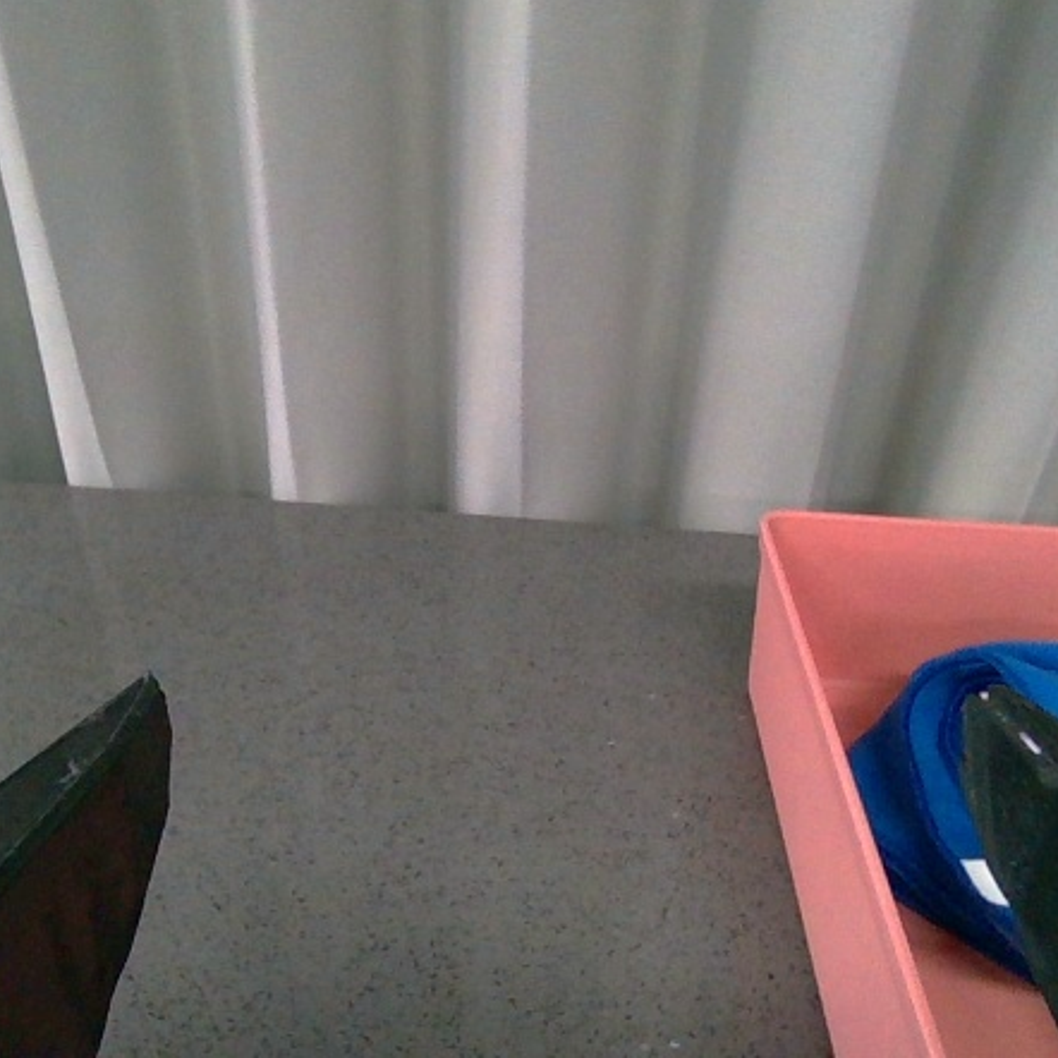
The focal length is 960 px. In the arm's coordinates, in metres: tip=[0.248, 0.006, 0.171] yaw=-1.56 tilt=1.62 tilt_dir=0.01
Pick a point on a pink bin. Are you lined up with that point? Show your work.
Pink bin: pixel (829, 769)
Spot straight below the gripper: below the picture
Gap right in the picture: about 0.121 m
Gap up in the picture: about 0.185 m
Picture right, in the arm's axes = (cos(yaw), sin(yaw)) = (cos(-1.56), sin(-1.56)) = (0.011, -1.000)
Picture up, in the arm's axes = (-sin(yaw), cos(yaw)) = (1.000, 0.011)
Move = gap right * picture right + gap up * picture up = 0.121 * (0.011, -1.000) + 0.185 * (1.000, 0.011) = (0.186, -0.119) m
Goal = tip + move = (0.248, 0.006) + (0.186, -0.119) = (0.434, -0.113) m
Distance to move = sqrt(0.186^2 + (-0.119)^2) = 0.221 m
Lined up (within 0.02 m)? 0.221 >= 0.02, so no
